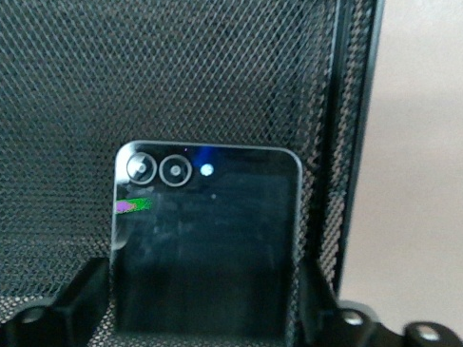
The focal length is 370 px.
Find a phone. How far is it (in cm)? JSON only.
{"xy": [204, 215], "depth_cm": 14.0}
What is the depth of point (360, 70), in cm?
13.1
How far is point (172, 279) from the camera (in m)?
0.141
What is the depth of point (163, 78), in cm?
26.7
